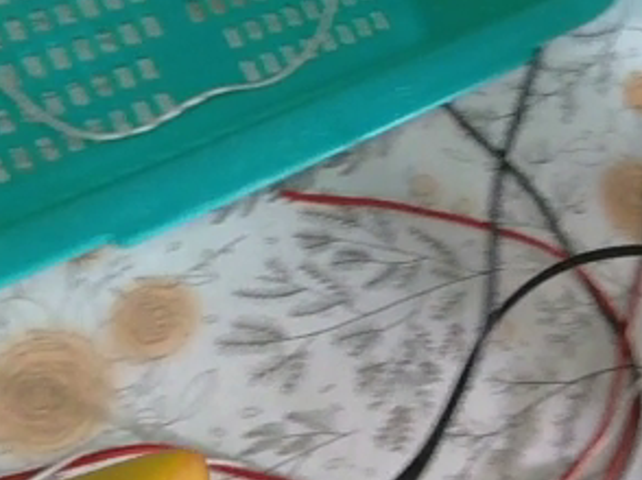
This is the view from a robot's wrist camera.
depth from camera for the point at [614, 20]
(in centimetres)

~40.2 centimetres

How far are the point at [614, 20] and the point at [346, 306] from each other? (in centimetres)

~20.1 centimetres

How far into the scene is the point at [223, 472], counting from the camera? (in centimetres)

~31.5 centimetres

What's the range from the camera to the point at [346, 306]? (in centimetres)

~34.0 centimetres

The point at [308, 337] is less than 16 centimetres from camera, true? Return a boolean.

false

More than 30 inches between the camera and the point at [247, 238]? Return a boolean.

false

